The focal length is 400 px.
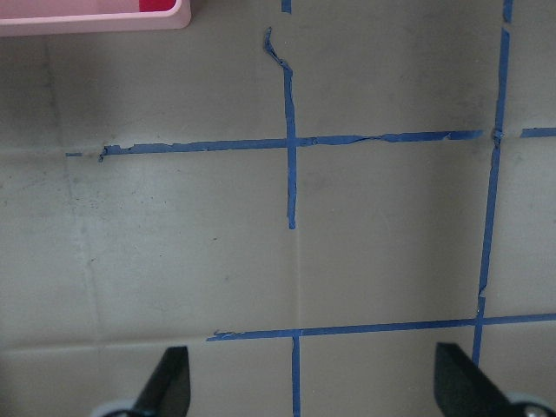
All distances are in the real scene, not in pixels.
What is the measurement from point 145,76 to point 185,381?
37.0 centimetres

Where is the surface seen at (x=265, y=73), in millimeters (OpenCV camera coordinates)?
(-16, -146, 436)

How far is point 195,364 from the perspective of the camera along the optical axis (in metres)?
0.520

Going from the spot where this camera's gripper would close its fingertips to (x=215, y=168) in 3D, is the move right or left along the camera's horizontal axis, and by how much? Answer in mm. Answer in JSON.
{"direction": "left", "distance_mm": 85}

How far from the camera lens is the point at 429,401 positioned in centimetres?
55.2

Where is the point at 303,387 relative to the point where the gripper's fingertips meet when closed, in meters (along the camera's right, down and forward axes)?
(0.020, 0.180, 0.376)

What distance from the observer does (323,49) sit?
1.420 ft

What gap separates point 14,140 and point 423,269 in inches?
19.55

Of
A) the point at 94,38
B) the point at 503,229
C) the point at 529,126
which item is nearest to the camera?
the point at 94,38

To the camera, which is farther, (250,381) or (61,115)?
(250,381)

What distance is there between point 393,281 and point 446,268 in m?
0.067

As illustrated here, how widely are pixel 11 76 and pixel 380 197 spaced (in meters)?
0.425

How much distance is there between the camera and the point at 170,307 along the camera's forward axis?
49.9 cm

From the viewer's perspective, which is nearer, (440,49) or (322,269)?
(440,49)

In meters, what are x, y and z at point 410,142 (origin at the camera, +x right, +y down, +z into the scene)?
(0.149, -0.075, 0.462)

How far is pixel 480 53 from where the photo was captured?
0.441 metres

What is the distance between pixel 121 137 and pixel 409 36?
0.332 m

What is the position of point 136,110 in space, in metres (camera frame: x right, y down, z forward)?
(-0.155, -0.106, 0.439)

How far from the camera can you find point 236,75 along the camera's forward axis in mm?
435

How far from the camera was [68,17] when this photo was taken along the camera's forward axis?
0.319 m

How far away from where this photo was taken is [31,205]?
1.504 ft

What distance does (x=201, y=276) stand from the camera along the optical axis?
0.491 meters

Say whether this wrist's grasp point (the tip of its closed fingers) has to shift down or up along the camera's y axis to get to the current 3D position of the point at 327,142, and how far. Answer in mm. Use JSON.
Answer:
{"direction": "up", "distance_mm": 133}

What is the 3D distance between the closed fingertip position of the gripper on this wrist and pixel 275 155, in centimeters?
32.1

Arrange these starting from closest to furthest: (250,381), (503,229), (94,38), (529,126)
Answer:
1. (94,38)
2. (529,126)
3. (503,229)
4. (250,381)

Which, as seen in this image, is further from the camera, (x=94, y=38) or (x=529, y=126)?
(x=529, y=126)

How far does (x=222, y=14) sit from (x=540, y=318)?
21.33 inches
